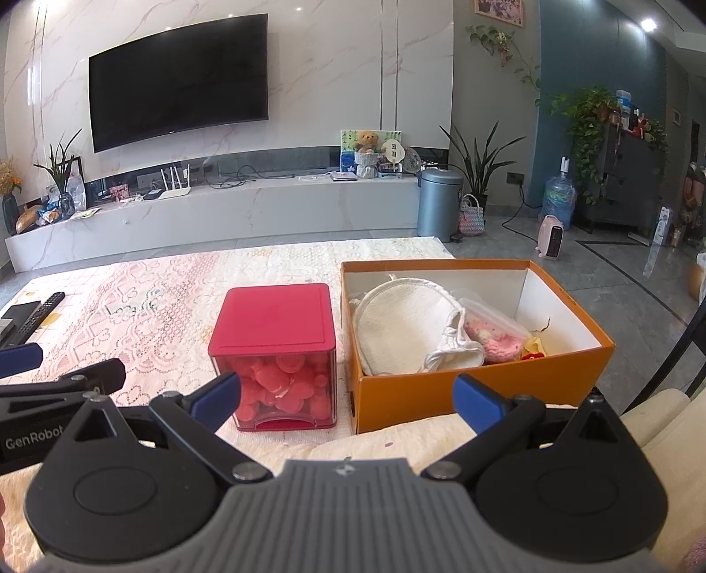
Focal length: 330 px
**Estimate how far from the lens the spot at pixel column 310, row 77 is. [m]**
1.6 m

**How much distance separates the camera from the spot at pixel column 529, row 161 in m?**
2.1 m

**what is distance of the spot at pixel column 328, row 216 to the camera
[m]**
1.9 m

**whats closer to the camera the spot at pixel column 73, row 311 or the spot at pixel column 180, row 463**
The spot at pixel column 180, row 463

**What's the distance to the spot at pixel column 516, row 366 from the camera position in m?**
0.3 m

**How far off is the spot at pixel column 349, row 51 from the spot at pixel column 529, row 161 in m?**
1.5 m

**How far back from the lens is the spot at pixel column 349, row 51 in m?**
1.6 m

